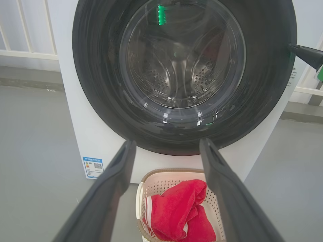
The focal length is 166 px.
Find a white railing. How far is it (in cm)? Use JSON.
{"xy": [1, 52], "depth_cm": 132.6}
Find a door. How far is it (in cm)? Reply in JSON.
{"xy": [167, 144], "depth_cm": 48.5}
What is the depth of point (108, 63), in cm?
39.3
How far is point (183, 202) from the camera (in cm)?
49.0
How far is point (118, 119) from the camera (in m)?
0.45
